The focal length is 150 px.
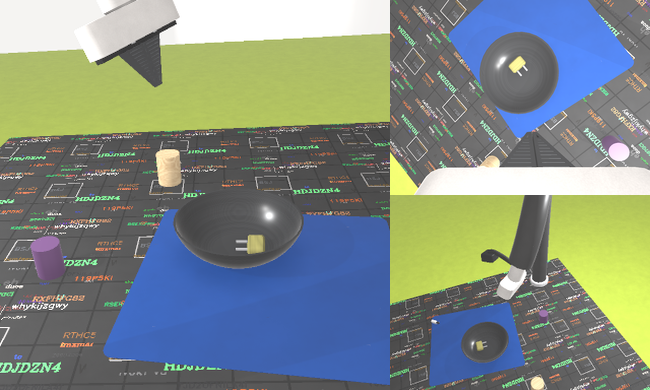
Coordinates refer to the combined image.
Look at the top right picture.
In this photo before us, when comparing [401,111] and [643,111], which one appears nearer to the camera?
[643,111]

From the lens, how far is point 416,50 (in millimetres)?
449

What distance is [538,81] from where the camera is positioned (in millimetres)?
372

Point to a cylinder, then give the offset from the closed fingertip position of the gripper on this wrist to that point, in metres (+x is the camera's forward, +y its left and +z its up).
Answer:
[615, 148], offset (0.166, -0.183, -0.069)

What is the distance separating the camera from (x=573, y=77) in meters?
0.359

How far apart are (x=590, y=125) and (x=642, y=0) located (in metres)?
0.289

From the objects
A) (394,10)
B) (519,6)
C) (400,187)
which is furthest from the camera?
(400,187)

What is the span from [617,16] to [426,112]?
0.558m

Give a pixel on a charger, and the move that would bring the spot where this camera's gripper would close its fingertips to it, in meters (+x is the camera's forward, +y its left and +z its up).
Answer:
(517, 65), offset (0.222, 0.017, 0.112)

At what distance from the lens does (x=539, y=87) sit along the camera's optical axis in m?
0.369

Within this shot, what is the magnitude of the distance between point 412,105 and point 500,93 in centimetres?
29.7

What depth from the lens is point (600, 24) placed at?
0.339 m

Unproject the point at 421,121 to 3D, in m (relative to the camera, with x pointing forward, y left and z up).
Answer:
(0.463, 0.301, -0.072)

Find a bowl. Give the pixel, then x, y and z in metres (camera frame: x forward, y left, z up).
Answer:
[513,84], at (0.388, 0.018, 0.032)

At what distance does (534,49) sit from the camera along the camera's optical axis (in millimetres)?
355

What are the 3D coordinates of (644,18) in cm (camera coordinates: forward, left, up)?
(32.0, -26.4, 16.7)

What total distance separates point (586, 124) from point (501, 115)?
215mm

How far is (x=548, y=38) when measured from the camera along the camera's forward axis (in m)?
0.365

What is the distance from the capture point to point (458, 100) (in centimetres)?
43.1

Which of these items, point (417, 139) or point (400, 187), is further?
point (400, 187)
